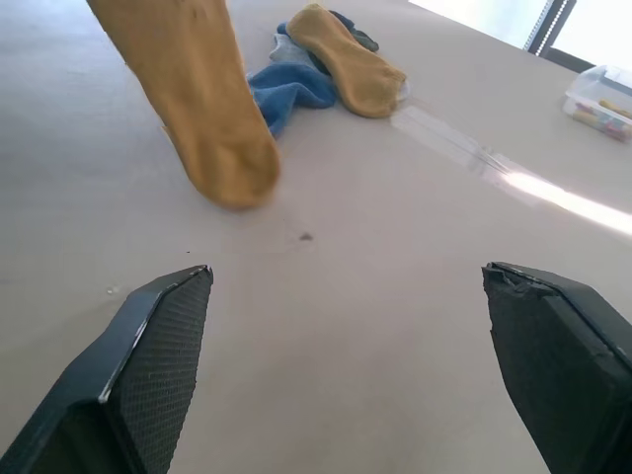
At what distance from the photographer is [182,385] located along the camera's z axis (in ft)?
0.259

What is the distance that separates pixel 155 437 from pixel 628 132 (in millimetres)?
571

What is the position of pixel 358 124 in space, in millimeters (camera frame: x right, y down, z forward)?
(47, -108, 378)

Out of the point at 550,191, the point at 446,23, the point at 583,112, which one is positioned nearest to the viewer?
the point at 550,191

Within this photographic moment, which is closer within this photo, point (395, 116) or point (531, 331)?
point (531, 331)

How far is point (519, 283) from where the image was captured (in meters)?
0.084

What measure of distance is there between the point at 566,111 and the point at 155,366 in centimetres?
56.6

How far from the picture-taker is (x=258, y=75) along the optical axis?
0.397 meters

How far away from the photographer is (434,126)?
0.399 meters

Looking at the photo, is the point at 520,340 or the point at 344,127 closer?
the point at 520,340

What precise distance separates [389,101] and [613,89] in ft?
1.100

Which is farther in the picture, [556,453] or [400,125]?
[400,125]

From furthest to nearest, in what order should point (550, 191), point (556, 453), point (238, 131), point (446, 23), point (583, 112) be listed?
1. point (446, 23)
2. point (583, 112)
3. point (550, 191)
4. point (238, 131)
5. point (556, 453)

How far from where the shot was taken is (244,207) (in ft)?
0.878

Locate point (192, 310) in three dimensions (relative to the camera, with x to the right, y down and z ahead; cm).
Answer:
(-2.7, 1.7, 8.8)

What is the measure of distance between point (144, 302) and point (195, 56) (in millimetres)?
186

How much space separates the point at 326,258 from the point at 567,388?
0.596 ft

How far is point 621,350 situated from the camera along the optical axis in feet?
0.193

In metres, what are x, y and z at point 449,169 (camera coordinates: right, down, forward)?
(0.125, -0.060, 0.347)

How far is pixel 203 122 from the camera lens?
0.760 ft

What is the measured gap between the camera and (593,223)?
32.4cm

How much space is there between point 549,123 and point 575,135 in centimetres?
3.1

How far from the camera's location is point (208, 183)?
0.241 metres
